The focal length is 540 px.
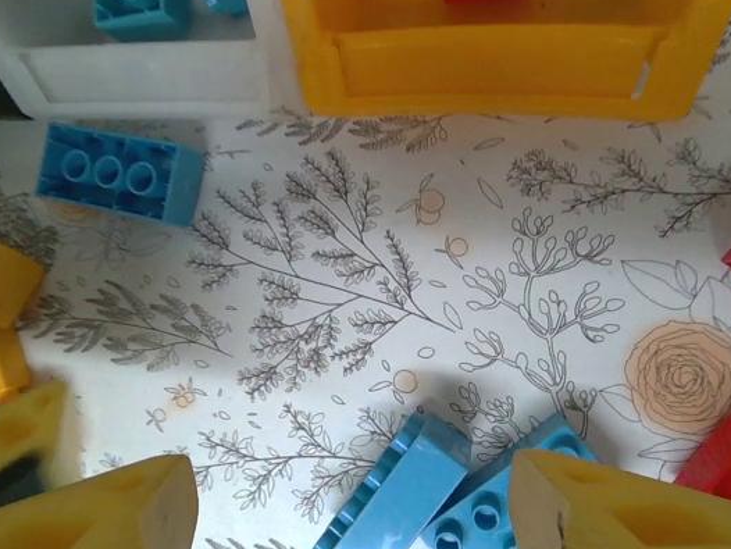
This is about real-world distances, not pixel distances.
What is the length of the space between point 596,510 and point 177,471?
0.198 ft

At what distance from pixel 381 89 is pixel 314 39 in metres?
0.027

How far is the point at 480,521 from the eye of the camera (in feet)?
0.597

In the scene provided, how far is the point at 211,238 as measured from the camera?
22.8 centimetres

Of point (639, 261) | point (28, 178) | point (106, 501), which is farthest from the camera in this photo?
point (28, 178)

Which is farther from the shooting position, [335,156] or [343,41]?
[335,156]

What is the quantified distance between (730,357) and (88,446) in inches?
10.20

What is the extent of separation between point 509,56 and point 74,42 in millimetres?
176

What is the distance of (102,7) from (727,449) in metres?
0.273

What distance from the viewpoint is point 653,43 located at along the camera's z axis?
0.154 metres

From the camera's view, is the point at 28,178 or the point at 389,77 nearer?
the point at 389,77

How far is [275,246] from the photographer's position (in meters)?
0.222

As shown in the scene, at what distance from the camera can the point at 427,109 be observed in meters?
0.180

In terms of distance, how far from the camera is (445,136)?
20.7cm

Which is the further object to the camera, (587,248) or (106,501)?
(587,248)

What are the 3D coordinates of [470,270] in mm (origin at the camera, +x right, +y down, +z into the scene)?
(39, -2, 205)

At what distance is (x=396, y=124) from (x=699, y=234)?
11.4 cm

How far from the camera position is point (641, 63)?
0.158 meters

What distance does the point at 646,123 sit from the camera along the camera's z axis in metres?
0.192

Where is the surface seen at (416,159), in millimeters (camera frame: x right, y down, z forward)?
(19, -44, 210)

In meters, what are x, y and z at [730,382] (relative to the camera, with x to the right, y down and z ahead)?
(0.123, 0.036, 0.185)

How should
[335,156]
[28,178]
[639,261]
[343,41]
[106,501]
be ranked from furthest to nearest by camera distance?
[28,178] → [335,156] → [639,261] → [343,41] → [106,501]

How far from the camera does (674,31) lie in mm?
150
